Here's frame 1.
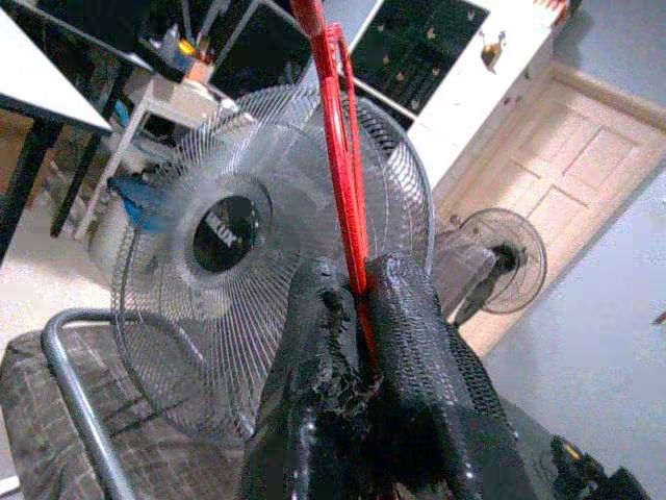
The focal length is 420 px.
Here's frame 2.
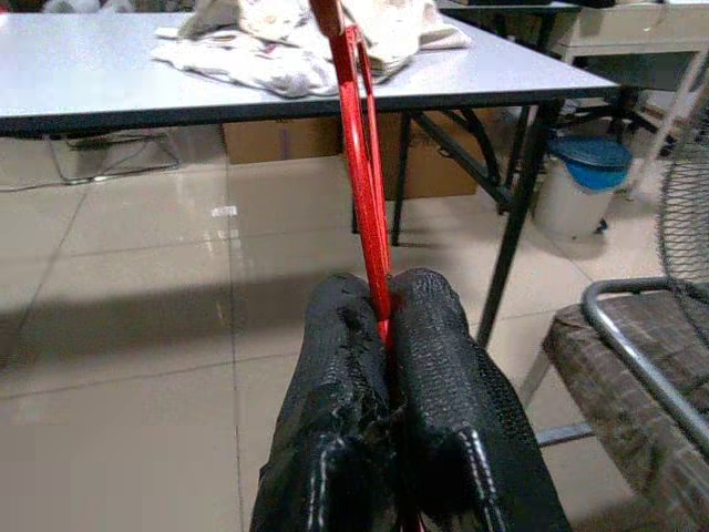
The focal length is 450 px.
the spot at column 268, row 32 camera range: 636 millimeters
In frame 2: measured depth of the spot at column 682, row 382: 562 millimeters
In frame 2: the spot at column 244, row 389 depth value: 1023 millimeters
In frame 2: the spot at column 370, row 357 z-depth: 67 millimeters
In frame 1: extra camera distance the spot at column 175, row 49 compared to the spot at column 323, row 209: 955 millimeters
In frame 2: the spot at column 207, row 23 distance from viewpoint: 709 millimeters
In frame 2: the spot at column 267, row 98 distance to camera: 502 millimeters
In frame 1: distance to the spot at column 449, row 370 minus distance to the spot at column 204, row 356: -396 millimeters
